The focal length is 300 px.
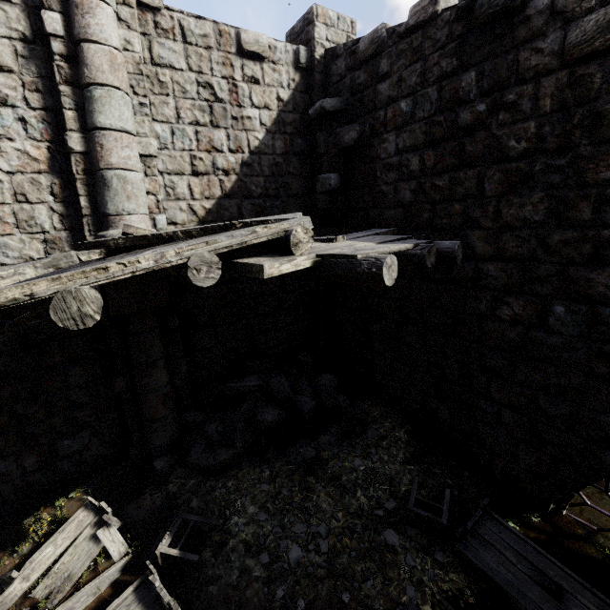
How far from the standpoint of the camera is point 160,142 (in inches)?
234

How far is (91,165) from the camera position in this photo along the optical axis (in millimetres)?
5184

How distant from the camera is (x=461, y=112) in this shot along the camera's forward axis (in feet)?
15.8

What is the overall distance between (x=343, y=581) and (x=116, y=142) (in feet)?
24.7

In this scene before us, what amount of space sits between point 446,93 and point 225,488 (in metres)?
7.84

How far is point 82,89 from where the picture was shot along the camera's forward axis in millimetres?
4914

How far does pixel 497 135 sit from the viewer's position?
4.45 metres

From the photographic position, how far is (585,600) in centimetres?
382

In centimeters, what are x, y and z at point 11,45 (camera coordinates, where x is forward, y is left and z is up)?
(465, 447, 396)

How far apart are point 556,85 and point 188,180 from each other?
6.11m

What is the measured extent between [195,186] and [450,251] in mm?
5165

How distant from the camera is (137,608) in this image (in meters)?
3.90

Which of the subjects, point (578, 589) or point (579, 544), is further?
point (579, 544)

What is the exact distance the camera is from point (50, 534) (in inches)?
197

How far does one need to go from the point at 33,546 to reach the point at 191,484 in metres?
2.46

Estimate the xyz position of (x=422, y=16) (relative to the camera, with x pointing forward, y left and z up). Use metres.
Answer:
(5.01, -1.93, 4.73)

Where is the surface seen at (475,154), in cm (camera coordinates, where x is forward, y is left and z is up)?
(473, -264, 233)

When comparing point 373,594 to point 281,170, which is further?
point 281,170

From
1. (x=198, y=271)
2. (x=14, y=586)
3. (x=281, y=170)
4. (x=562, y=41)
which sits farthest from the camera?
(x=281, y=170)

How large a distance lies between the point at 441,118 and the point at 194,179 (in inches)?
188

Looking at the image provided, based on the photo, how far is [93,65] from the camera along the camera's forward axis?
477 centimetres

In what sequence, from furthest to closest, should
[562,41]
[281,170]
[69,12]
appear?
[281,170]
[69,12]
[562,41]
